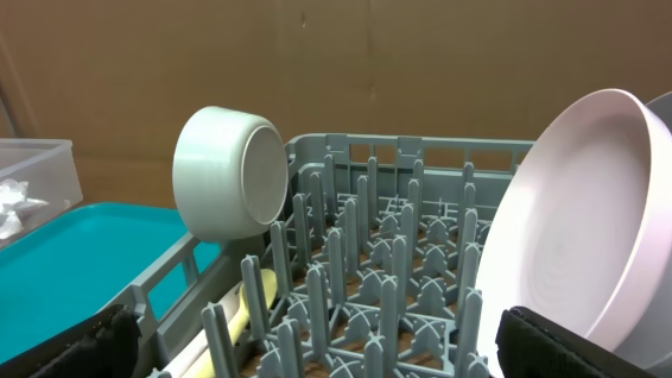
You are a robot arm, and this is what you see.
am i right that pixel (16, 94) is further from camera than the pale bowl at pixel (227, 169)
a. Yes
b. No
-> a.
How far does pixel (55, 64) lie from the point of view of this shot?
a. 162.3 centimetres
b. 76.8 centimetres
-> b.
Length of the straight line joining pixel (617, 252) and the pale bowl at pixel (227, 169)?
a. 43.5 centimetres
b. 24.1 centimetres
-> b.
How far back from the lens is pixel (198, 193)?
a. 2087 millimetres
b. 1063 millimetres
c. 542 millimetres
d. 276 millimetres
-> d.
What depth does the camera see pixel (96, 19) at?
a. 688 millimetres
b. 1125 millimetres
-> a.
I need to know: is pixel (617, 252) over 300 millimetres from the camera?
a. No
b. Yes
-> a.
